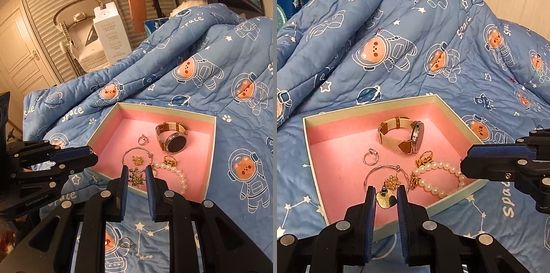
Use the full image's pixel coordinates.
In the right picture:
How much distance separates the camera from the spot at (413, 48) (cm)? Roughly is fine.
31

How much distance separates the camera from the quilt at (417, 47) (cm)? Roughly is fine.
32

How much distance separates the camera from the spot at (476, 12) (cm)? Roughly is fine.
36

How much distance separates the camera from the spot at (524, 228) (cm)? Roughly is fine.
20

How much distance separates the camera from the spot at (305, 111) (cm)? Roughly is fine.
26

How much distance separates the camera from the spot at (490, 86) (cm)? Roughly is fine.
43

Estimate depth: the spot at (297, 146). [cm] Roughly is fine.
20

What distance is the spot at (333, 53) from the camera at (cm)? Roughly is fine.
25

